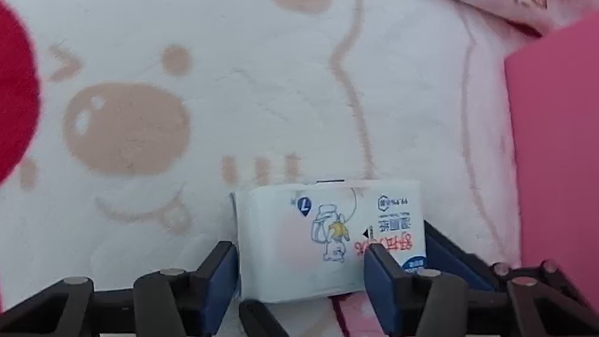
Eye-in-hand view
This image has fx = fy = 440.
Distance, the fleecy cartoon blanket @ column 52, row 88 to the white tissue pack @ column 305, row 238 in cm? ~10.8 cm
From this photo, how wide is the white tissue pack in cm? ~4.2 cm
Please report the distance between the lens and the white tissue pack. [cm] ~15.3 cm
What depth would a depth sensor at the camera report for the fleecy cartoon blanket in cm? ~14.3 cm
